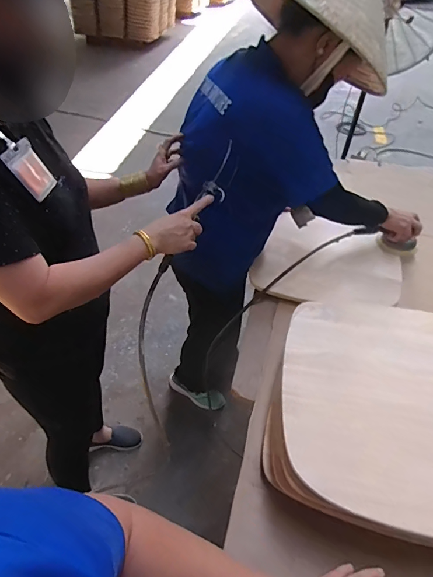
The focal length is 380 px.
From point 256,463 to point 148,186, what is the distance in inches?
28.12

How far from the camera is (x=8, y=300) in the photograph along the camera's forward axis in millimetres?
596

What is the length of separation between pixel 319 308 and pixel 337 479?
1.170 ft

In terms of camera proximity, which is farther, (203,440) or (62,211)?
(203,440)

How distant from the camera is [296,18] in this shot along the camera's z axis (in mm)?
852

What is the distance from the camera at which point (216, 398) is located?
1.586m

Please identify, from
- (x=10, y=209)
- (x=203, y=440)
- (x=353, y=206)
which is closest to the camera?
(x=10, y=209)

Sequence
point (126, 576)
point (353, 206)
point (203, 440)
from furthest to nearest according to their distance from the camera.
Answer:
point (203, 440)
point (353, 206)
point (126, 576)

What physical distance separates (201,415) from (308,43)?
4.300 ft

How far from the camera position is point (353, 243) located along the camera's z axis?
1150 mm

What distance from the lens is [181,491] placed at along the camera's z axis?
1350 millimetres

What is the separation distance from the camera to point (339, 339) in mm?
747

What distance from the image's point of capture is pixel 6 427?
1574 millimetres

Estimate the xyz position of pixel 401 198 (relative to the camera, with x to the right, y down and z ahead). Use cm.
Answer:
(68.5, -32.9, 149.0)

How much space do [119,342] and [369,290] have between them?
1.264m

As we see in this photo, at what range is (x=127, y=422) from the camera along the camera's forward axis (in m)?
1.586

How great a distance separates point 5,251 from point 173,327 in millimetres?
1412

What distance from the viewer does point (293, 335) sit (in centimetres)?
75.7

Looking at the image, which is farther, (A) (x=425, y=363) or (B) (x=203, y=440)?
(B) (x=203, y=440)

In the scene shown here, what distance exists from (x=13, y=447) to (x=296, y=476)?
1.353 meters

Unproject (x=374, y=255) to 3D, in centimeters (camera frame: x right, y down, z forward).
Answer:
(46.0, -9.1, 114.7)

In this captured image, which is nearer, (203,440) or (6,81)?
(6,81)

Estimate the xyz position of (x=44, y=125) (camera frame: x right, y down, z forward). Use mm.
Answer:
(-356, -334, 796)
